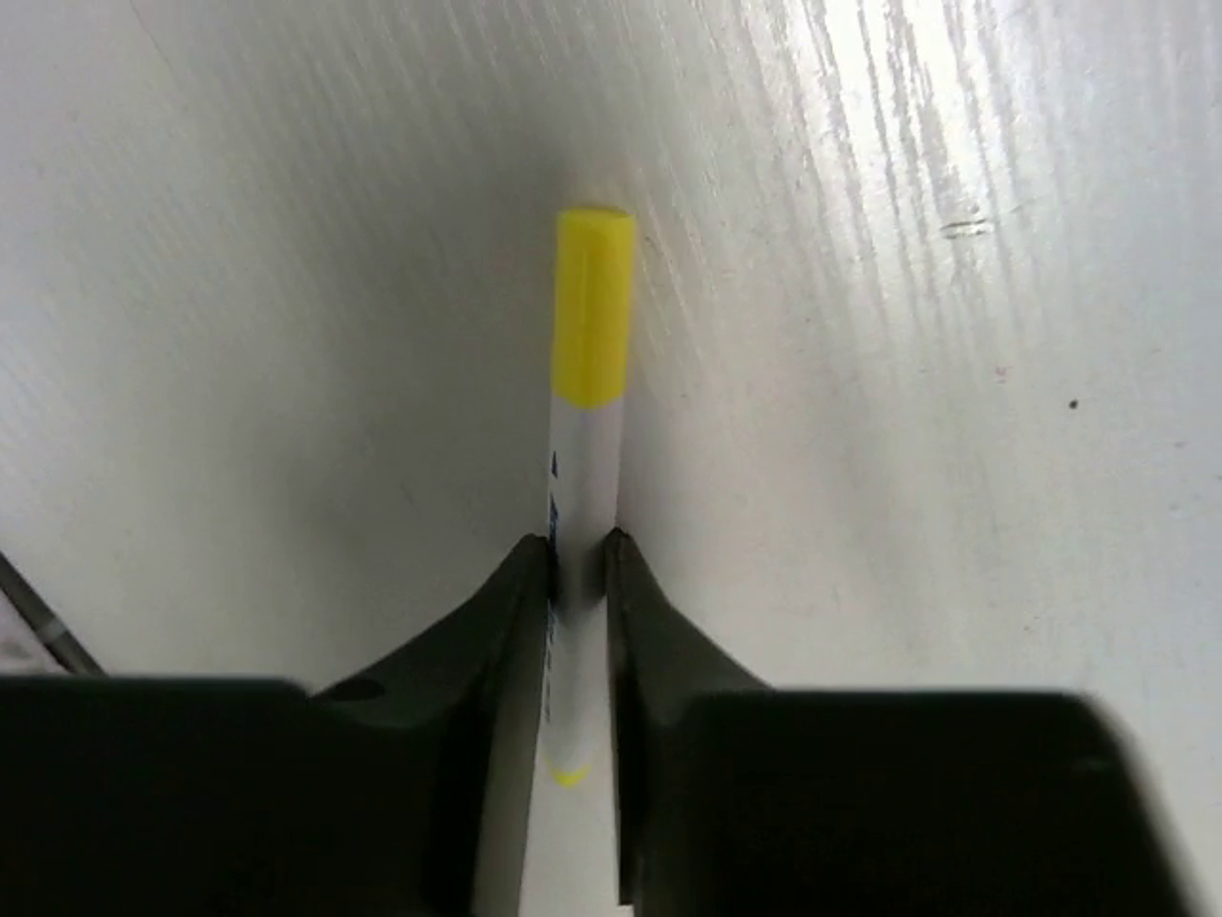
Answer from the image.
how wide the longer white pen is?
1.2cm
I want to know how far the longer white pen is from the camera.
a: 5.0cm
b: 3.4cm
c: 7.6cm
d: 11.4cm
d
